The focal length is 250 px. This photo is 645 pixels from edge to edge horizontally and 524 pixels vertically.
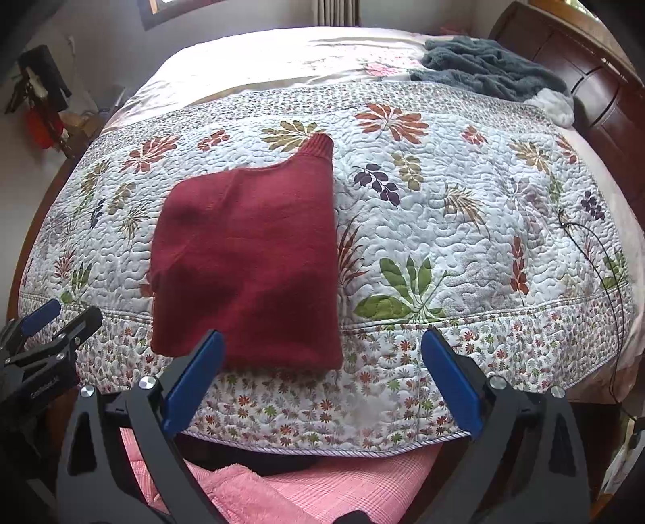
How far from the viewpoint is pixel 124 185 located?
38.4 centimetres

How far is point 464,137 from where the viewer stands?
1.265 ft

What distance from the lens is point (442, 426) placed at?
0.665 ft

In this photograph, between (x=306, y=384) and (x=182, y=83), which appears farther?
(x=182, y=83)

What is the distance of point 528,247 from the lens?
11.16 inches

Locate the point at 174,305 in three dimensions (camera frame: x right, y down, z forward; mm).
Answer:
(-162, 46, 232)

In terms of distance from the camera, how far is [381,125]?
0.403m

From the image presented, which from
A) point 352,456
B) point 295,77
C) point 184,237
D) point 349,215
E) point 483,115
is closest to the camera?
point 352,456

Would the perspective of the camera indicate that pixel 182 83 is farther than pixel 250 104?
Yes

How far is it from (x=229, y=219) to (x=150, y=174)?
0.313 m

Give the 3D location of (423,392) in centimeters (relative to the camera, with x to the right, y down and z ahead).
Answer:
(10.6, 13.6, 22.0)

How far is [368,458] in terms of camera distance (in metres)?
0.210

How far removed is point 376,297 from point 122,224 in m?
0.440

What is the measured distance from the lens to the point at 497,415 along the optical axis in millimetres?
54

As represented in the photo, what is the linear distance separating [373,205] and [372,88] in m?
0.411

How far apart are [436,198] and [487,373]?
246 millimetres

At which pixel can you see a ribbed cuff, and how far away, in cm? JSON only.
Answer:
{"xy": [319, 147], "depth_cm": 31.3}

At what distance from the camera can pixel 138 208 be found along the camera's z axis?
1.147 ft
